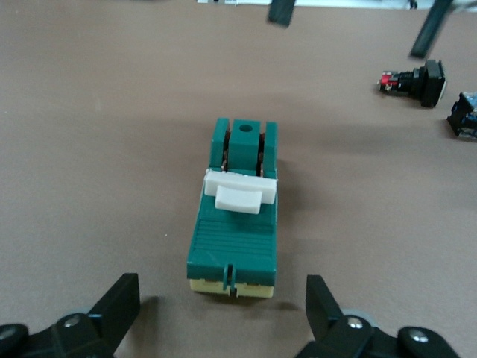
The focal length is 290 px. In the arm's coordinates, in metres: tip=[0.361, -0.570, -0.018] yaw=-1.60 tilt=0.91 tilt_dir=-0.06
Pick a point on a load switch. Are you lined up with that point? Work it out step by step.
Load switch: pixel (235, 224)
Spot straight below the gripper: (222, 291)
Error right in the picture ≈ 0.006 m
Error up in the picture ≈ 0.020 m
Picture right, in the arm's axes = (cos(yaw), sin(yaw)) = (cos(-1.60), sin(-1.60)) = (-0.029, -1.000)
Picture up, in the arm's axes = (-sin(yaw), cos(yaw)) = (1.000, -0.029)
Move = error right × picture right + error up × picture up = 0.006 × (-0.029, -1.000) + 0.020 × (1.000, -0.029) = (0.020, -0.007) m
Target = tip + move = (0.361, -0.570) + (0.020, -0.007) = (0.381, -0.577) m
Distance to move = √(0.020² + (-0.007)²) = 0.021 m
Lined up (within 0.02 m)? 0.021 ≥ 0.02, so no
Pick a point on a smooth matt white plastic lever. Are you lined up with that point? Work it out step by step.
Smooth matt white plastic lever: pixel (240, 190)
Spot straight below the gripper: (222, 291)
Error right in the picture ≈ 0.009 m
Error up in the picture ≈ 0.033 m
Picture right, in the arm's axes = (cos(yaw), sin(yaw)) = (cos(-1.60), sin(-1.60)) = (-0.029, -1.000)
Picture up, in the arm's axes = (-sin(yaw), cos(yaw)) = (1.000, -0.029)
Move = error right × picture right + error up × picture up = 0.009 × (-0.029, -1.000) + 0.033 × (1.000, -0.029) = (0.033, -0.010) m
Target = tip + move = (0.361, -0.570) + (0.033, -0.010) = (0.394, -0.580) m
Distance to move = √(0.033² + (-0.010)²) = 0.034 m
Lined up (within 0.02 m)? 0.034 ≥ 0.02, so no
